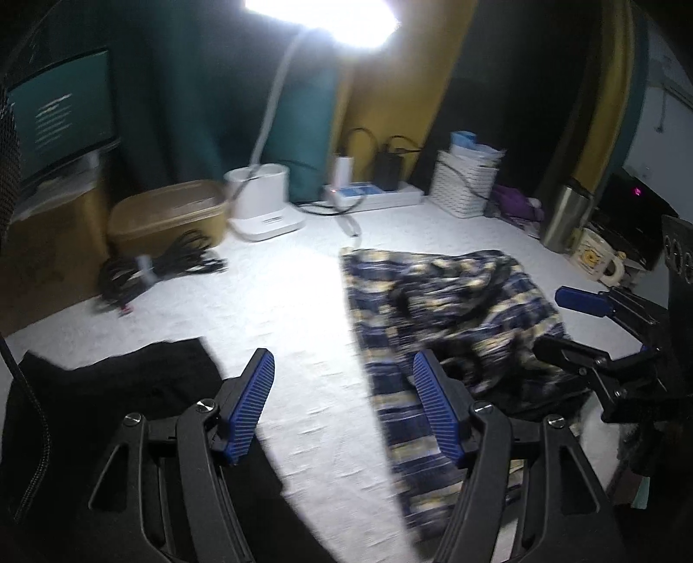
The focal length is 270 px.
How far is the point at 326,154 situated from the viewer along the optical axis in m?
0.365

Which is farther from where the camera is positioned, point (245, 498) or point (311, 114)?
point (311, 114)

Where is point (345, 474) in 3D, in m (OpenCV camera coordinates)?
(0.002, 0.128, 0.148)

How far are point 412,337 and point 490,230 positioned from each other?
36.1cm

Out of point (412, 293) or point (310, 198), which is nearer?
point (412, 293)

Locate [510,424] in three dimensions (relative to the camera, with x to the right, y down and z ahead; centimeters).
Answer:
(5.1, 4.1, 6.0)

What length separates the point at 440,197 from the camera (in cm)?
49.6

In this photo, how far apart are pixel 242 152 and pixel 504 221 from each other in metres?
0.545

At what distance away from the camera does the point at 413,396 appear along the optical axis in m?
0.193

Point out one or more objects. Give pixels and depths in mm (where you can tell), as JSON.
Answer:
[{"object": "tan tub", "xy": [168, 211], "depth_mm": 254}, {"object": "white tablecloth", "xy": [282, 312], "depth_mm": 249}, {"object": "steel tumbler", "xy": [563, 216], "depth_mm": 392}, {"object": "coiled black cable", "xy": [160, 268]}, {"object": "power strip", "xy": [372, 195], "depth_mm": 432}, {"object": "white basket", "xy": [467, 186], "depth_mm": 431}]

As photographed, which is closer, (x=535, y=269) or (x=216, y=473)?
(x=216, y=473)

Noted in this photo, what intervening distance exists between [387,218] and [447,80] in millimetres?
288

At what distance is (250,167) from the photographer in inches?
13.15

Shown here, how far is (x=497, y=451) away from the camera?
51 mm

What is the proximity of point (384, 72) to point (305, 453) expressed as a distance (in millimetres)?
491

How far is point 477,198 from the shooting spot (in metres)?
0.458

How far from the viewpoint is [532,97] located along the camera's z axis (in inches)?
18.18

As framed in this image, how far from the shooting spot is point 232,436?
0.066 metres
